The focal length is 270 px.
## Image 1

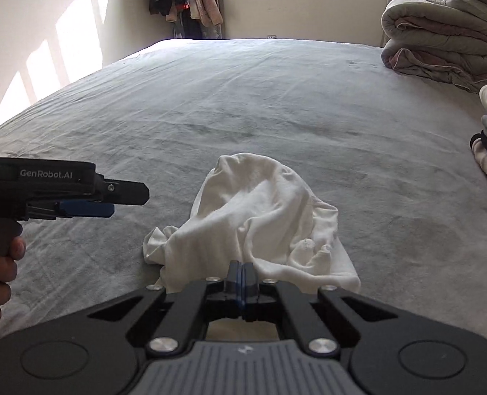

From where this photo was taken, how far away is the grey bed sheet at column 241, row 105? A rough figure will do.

53 cm

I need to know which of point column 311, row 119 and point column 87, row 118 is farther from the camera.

point column 87, row 118

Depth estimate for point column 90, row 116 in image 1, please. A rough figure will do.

63 cm

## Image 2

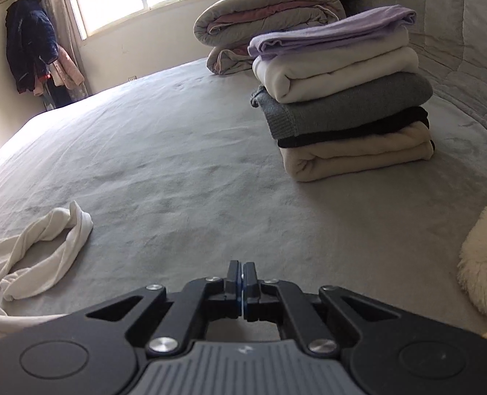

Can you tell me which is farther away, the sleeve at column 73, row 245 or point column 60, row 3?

point column 60, row 3

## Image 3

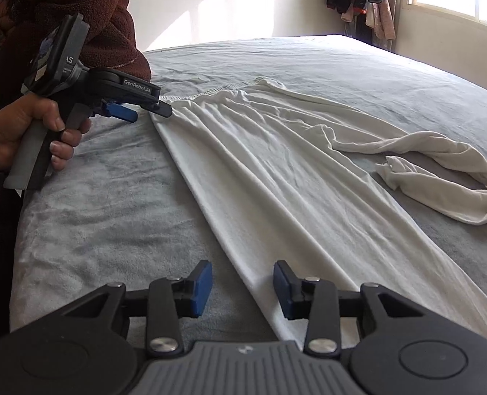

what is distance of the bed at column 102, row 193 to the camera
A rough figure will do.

23 cm

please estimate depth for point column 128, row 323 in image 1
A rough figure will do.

6 cm

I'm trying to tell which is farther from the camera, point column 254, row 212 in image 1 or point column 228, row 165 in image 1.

point column 228, row 165 in image 1

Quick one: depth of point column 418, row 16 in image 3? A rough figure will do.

169 cm

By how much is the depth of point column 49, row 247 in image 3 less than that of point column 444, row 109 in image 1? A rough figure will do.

31 cm

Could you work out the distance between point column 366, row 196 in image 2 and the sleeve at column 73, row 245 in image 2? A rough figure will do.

35 cm

